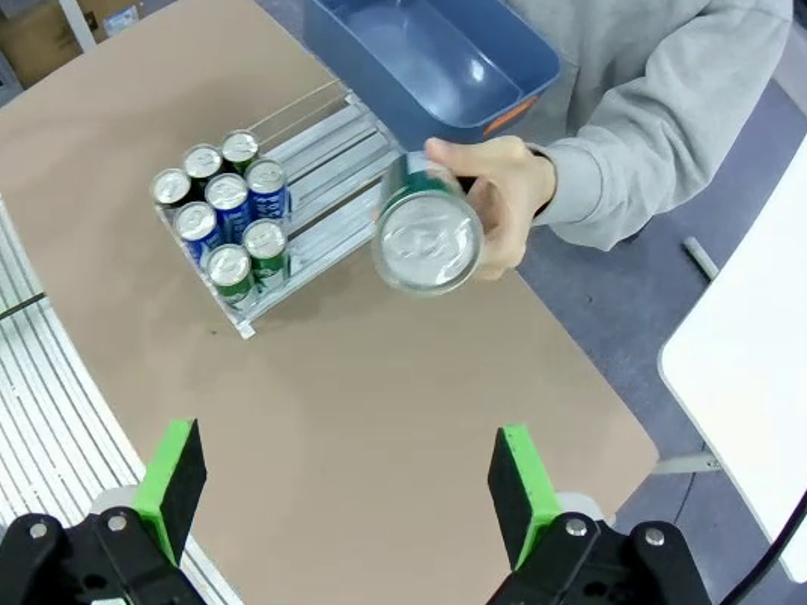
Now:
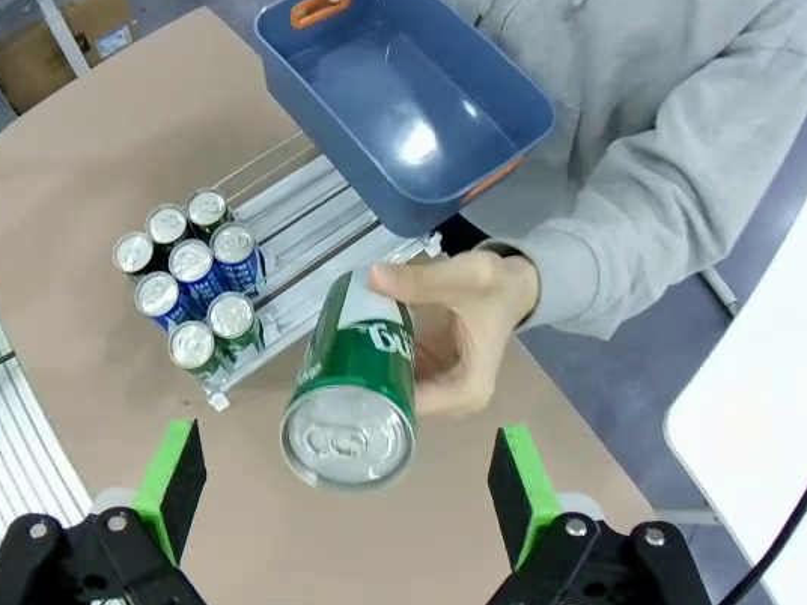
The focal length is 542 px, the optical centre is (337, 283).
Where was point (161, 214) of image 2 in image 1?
[197, 153]
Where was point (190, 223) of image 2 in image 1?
[225, 160]
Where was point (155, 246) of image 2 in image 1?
[192, 180]
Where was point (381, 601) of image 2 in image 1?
[400, 522]
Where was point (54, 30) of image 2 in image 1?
[65, 7]
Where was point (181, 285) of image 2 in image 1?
[218, 213]
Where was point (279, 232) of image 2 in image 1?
[301, 178]
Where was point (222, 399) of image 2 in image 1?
[247, 327]
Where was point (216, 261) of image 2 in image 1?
[251, 191]
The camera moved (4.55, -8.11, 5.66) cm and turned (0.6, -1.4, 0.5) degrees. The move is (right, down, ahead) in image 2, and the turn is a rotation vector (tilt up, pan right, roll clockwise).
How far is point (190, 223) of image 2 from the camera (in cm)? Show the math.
Match in image 1: (225, 160)
Lens distortion: small
Corrected for the turn = (225, 160) rotated by (-0.6, 1.4, -0.5) degrees = (238, 167)
Parallax in y = 167 - 223 = -56 px
Pixels from centre = 167 - 283 = -116 px
Depth = (focal length · move down - pixels from centre · move ahead) / parallax = (542 · (-8.11) - (-116) · 5.66) / (-56) = (-4395.62 - (-656.56)) / (-56) = -3739.06 / (-56) = 66.8 cm
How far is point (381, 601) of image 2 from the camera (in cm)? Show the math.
Match in image 1: (400, 522)
Lens distortion: too large to triangulate
Estimated depth ≈ 60.5 cm
